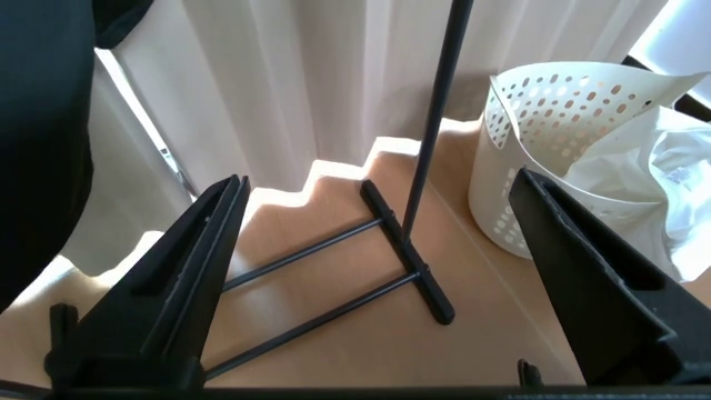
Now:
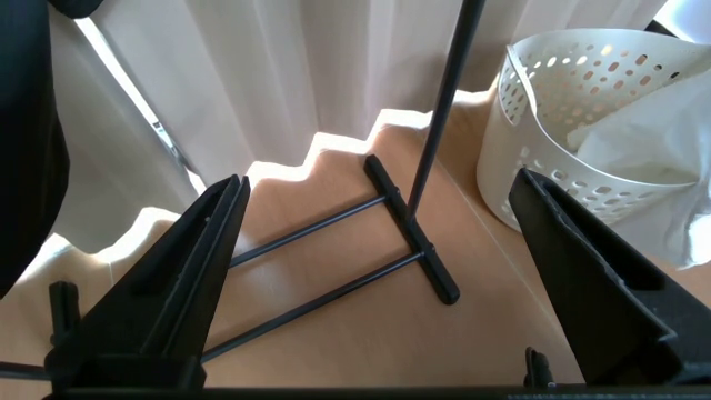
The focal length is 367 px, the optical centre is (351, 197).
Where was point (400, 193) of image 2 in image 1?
[395, 216]
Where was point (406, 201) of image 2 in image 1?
[400, 223]
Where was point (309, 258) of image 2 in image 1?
[307, 279]
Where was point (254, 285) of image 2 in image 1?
[253, 306]
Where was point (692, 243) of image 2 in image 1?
[674, 259]
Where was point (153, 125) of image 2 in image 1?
[161, 150]
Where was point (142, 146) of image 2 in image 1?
[150, 169]
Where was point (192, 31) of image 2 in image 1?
[201, 64]
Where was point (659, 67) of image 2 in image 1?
[632, 96]
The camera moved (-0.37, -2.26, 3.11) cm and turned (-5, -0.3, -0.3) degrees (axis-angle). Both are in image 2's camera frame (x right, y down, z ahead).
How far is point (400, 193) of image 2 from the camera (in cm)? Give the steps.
In image 1: (395, 216)
Lens distortion: small
Corrected for the turn = (395, 216) rotated by (5, 0.3, 0.3) degrees = (397, 184)
Shift in y = 184 - 193 = -9 px, too small to triangulate
Depth by eye ≈ 89.7 cm
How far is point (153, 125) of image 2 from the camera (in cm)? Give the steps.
In image 1: (161, 150)
Lens distortion: small
Corrected for the turn = (161, 150) rotated by (5, 0.3, 0.3) degrees = (161, 116)
Shift in y = 116 - 125 = -9 px, too small to triangulate
Depth by eye ≈ 62.2 cm
